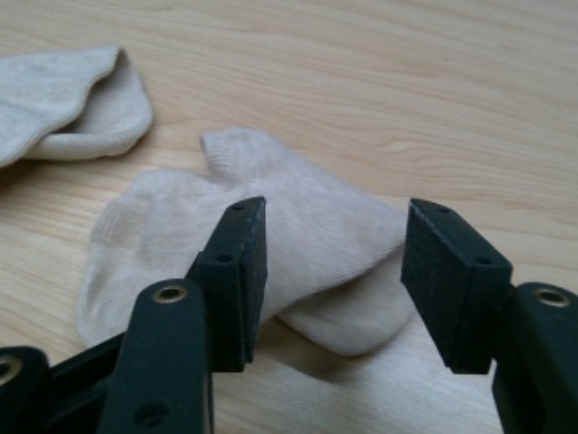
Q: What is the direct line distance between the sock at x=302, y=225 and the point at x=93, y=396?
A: about 8.8 centimeters
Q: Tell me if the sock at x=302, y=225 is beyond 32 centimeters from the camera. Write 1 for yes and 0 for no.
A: 0
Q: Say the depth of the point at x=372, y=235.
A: about 13.9 centimeters
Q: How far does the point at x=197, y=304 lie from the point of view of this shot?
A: about 6.8 centimeters
